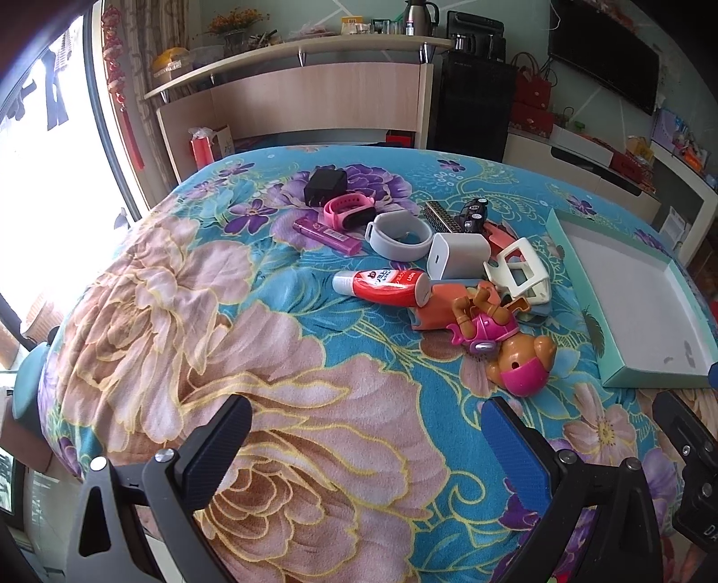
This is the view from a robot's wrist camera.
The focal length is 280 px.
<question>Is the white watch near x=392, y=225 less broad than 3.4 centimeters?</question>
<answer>nope</answer>
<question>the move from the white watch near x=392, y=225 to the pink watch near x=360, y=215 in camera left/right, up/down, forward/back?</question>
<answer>3.1 centimeters to the left / 2.0 centimeters up / 2.5 centimeters forward</answer>
